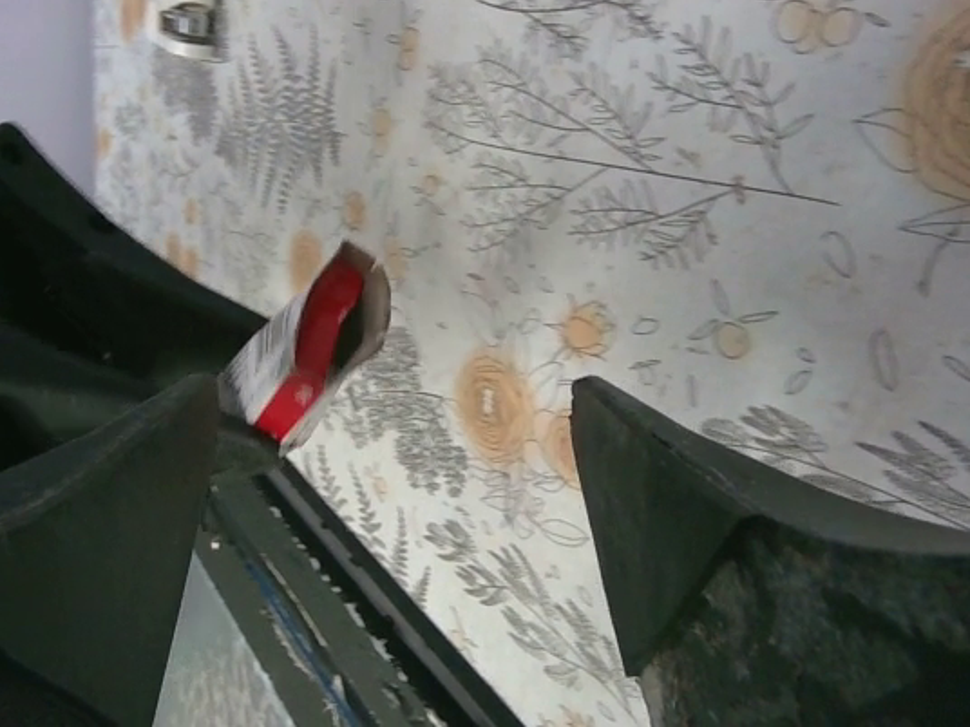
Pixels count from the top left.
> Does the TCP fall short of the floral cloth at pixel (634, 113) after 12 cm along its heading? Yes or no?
no
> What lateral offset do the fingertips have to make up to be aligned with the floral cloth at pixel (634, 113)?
6.7 cm to the right
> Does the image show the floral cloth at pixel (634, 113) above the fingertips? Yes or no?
yes
